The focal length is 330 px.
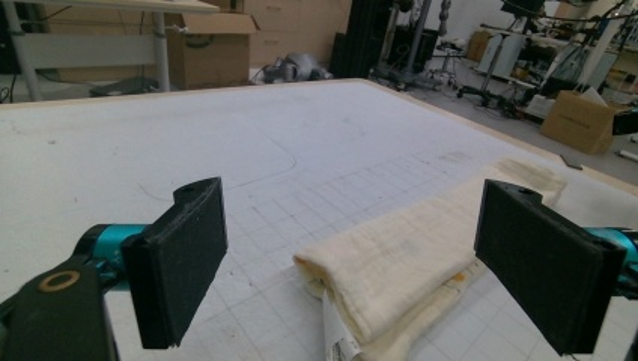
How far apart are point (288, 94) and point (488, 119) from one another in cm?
296.2

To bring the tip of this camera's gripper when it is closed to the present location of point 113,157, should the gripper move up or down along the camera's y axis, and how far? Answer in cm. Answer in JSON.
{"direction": "up", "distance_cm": 2.8}

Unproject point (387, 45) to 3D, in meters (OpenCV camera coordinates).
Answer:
(0.820, -1.622, 3.917)

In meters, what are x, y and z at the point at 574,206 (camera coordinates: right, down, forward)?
(0.269, 0.028, 0.342)

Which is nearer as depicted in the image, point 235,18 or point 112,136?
point 112,136

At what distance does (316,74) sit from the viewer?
8.481 feet

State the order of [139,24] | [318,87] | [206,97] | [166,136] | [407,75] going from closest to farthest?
[166,136] < [206,97] < [318,87] < [139,24] < [407,75]

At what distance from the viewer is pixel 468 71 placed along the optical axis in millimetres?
4181

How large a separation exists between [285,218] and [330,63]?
337.7cm

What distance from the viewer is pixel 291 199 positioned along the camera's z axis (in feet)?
0.899

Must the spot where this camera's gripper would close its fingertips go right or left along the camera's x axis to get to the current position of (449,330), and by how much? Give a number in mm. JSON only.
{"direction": "right", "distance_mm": 65}

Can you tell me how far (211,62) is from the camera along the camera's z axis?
2.344m

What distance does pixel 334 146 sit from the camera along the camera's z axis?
37.6 centimetres

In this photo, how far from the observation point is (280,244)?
22.7cm

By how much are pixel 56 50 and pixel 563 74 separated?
3857 mm

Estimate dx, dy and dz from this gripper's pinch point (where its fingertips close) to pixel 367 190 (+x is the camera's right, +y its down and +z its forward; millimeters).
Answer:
(36, 2, 192)

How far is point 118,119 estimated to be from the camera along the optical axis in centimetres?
35.1

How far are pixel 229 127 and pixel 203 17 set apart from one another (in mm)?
2131

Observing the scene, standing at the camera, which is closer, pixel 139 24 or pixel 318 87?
pixel 318 87

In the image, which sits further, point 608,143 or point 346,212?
point 608,143

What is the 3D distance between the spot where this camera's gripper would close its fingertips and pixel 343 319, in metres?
0.082

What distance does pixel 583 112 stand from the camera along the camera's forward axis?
8.266 feet

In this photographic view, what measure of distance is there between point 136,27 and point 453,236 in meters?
2.561

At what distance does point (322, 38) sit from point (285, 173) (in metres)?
3.357

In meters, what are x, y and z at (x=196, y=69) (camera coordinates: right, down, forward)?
(-0.867, -0.782, 2.296)

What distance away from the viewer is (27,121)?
31.9 centimetres

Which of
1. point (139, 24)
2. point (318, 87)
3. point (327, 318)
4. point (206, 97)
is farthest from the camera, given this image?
point (139, 24)
